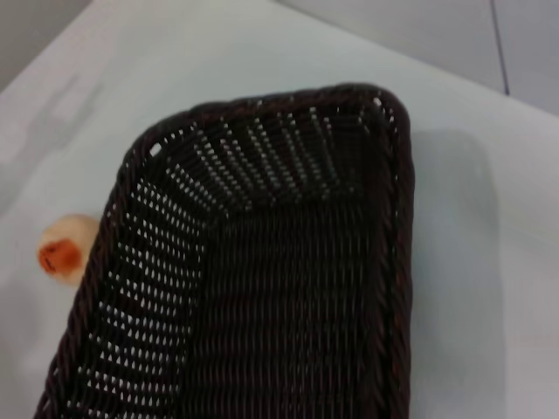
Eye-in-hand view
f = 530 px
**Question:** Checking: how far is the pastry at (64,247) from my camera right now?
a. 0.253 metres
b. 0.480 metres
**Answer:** b

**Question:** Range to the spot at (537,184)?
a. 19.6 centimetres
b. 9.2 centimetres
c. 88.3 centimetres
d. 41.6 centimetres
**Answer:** d

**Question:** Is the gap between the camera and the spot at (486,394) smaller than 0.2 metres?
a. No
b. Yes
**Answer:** a

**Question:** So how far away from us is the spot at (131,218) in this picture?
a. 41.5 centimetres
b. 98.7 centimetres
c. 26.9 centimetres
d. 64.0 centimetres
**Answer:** a

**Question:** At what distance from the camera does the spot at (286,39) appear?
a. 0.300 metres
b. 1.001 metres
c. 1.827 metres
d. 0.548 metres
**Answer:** d

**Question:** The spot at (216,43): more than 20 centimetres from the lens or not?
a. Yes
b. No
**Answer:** a

